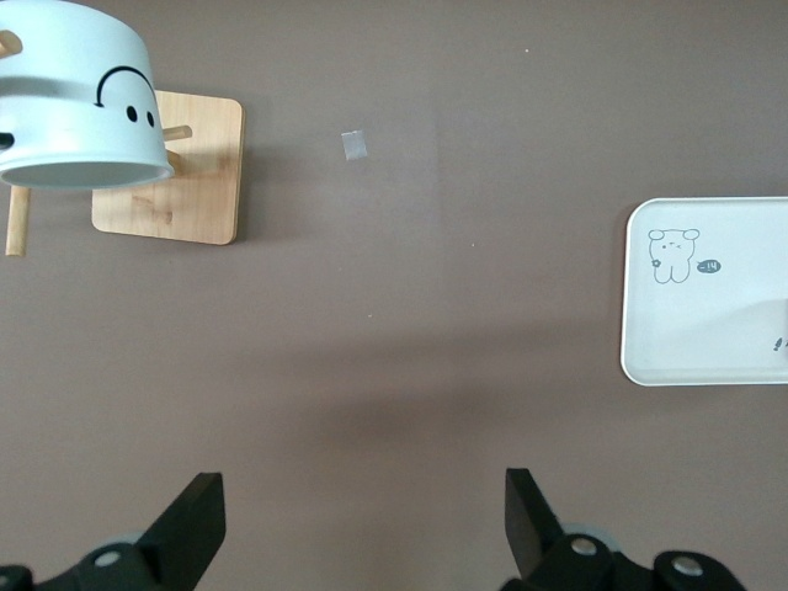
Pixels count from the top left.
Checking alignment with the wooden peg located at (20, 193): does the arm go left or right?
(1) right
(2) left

2

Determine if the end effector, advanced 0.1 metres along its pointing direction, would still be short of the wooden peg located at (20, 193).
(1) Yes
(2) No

1

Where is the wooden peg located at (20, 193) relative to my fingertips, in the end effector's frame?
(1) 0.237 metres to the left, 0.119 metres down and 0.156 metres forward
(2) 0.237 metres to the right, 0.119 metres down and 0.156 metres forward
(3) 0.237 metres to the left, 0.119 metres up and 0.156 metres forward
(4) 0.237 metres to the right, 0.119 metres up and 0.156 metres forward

3

